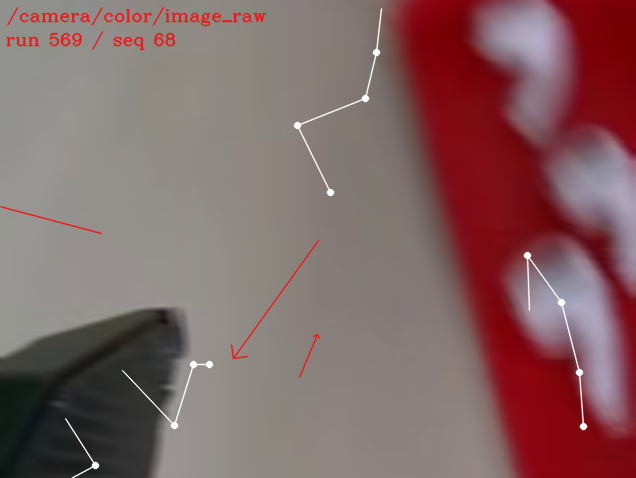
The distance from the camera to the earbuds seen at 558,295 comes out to 215 millimeters.
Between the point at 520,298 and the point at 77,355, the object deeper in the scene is the point at 520,298.
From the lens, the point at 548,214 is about 233 millimeters away.
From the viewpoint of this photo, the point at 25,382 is 78 millimeters away.
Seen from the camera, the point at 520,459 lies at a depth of 203 millimeters.
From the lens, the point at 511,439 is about 205 millimeters away.
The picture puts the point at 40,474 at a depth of 73 millimeters.
